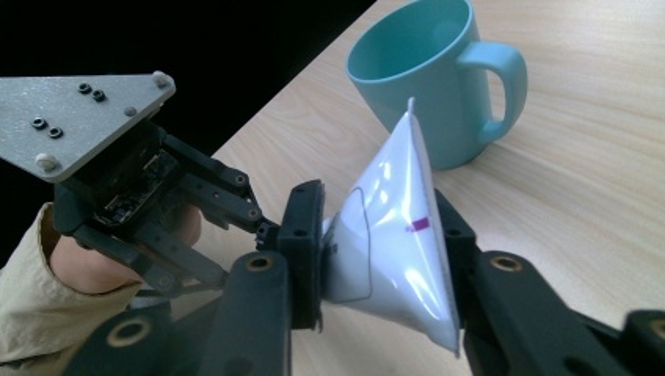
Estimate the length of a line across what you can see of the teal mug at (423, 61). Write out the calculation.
Physical size ≈ 12.2 cm
Edge pixels: (381, 20), (500, 136)
Apparent size = √((500 − 381)² + (136 − 20)²) = 166 px
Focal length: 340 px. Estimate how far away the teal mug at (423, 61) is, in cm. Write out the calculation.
Depth = focal length × physical size / apparent size = 340 × 12.2 / 166 = 25.0 cm
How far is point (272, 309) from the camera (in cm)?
5.9
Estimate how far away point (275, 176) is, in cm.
39.6
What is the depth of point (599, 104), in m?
0.231
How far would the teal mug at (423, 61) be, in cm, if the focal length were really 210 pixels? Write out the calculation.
Depth = focal length × physical size / apparent size = 210 × 12.2 / 166 = 15.4 cm
